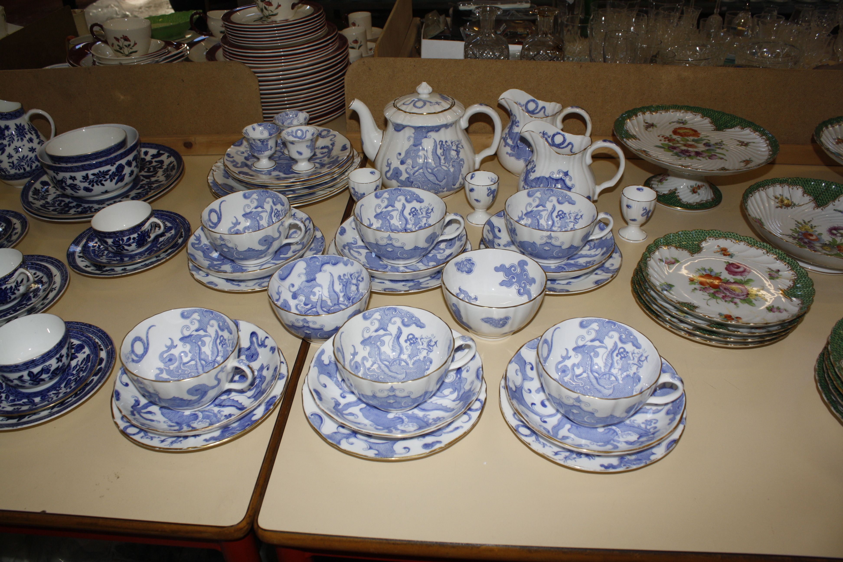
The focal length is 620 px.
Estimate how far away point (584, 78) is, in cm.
98.2
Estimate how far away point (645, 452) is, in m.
0.569
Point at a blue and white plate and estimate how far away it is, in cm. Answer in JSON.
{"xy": [584, 458], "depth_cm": 56.9}
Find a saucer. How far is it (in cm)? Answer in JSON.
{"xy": [384, 443], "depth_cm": 57.9}
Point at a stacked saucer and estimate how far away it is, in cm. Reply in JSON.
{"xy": [396, 404], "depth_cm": 58.2}
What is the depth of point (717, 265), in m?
0.782
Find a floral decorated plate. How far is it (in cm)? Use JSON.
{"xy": [727, 277], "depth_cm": 76.6}
